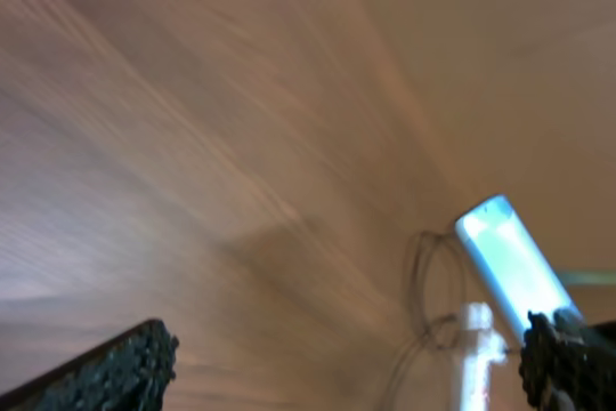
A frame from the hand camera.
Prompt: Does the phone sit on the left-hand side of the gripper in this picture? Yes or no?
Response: no

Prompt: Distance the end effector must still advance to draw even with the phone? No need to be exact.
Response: approx. 149 mm

